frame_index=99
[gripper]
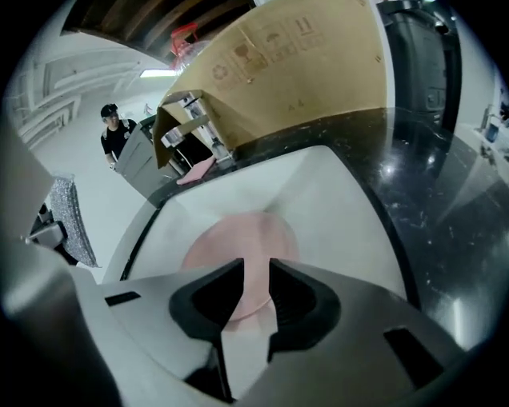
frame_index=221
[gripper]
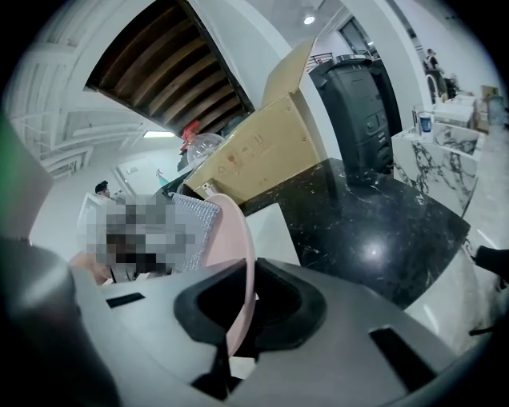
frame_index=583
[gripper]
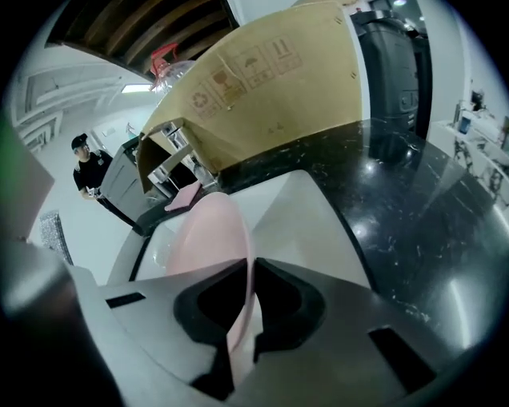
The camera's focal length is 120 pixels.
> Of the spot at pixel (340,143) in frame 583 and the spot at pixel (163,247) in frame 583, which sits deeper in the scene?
spot at pixel (163,247) in frame 583
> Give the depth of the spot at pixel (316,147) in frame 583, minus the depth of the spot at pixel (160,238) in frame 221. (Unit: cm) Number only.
5.9
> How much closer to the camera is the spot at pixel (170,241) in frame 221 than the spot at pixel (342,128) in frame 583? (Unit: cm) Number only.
6.3
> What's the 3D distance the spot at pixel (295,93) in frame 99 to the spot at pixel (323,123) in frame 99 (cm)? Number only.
8.7
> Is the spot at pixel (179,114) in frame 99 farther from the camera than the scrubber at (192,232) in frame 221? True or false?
True.
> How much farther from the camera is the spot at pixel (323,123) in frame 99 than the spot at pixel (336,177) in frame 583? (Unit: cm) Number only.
5.3
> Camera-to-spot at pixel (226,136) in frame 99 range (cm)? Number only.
28.7
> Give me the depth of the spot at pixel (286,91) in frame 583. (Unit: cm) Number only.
18.2
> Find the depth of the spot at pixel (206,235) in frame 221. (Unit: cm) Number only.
18.8
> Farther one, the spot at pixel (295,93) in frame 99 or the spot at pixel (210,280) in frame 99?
spot at pixel (295,93) in frame 99
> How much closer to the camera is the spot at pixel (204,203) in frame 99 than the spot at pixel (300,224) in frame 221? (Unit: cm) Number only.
3.8
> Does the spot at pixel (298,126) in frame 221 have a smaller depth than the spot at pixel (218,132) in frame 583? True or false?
False.
